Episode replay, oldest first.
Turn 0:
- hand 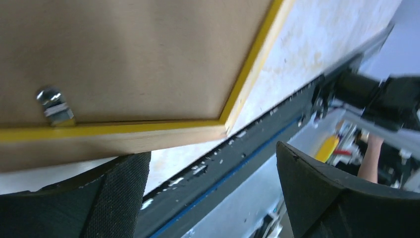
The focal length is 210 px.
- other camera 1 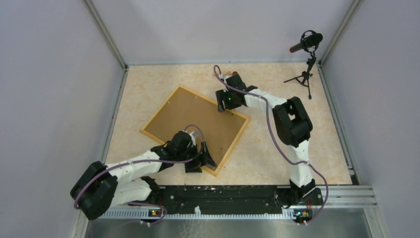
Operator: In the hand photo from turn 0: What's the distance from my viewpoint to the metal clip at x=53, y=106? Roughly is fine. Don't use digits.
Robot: ninety-one millimetres
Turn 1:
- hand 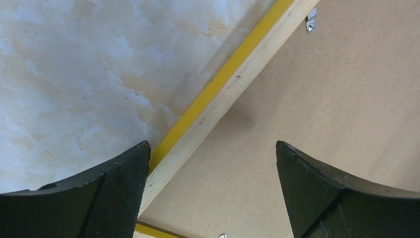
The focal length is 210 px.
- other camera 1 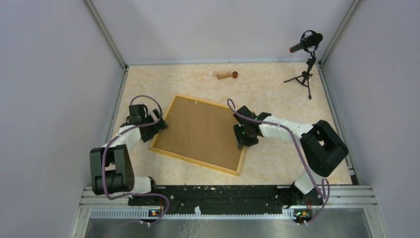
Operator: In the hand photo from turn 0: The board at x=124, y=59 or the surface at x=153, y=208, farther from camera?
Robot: the surface at x=153, y=208
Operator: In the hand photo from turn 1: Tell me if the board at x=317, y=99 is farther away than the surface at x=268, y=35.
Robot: yes
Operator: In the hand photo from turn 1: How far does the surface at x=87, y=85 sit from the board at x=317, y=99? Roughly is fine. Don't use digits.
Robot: one hundred seventy-nine millimetres
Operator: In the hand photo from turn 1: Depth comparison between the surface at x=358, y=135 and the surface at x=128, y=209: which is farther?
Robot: the surface at x=358, y=135
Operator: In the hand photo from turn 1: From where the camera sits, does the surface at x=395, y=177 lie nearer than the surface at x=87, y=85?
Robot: no
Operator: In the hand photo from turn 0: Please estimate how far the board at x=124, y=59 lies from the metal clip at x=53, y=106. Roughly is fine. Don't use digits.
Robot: thirty-six millimetres
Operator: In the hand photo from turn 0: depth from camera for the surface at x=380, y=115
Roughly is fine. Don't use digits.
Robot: three hundred fifty-one millimetres
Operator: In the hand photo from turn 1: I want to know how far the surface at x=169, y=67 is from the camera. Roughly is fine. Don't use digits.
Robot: one hundred thirty-eight millimetres
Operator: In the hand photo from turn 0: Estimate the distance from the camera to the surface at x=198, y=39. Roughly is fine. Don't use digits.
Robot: one hundred twenty-nine millimetres
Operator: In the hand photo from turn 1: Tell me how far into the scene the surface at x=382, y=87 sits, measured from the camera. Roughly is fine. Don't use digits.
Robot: two hundred thirteen millimetres
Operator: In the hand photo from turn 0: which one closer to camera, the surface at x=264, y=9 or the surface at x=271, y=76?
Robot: the surface at x=264, y=9
